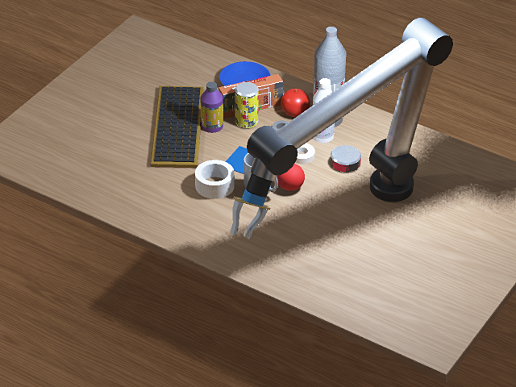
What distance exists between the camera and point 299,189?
467.4cm

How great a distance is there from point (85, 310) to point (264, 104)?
0.855 m

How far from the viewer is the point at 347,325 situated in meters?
4.277

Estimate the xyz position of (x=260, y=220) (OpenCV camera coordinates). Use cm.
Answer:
(0.5, 6.9, 437.5)

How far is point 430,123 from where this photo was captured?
5885mm

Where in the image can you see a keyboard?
[177,127]

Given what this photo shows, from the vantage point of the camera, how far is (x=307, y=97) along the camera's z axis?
488.2 centimetres

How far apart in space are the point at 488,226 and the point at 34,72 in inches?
84.57

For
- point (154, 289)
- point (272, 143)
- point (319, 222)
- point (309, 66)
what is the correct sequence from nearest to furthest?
point (272, 143) < point (319, 222) < point (154, 289) < point (309, 66)

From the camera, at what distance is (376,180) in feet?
15.257

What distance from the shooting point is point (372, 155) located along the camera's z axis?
4.610 meters

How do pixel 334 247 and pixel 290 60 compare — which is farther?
pixel 290 60

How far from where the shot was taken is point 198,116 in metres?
4.891

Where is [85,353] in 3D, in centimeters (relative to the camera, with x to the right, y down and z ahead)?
(-51.0, 47.2, 504.4)

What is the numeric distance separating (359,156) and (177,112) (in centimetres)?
55.6

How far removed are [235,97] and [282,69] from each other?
4.304 ft

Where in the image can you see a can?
[247,105]

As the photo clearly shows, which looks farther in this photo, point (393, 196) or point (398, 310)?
point (393, 196)

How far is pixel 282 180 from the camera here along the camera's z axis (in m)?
4.627
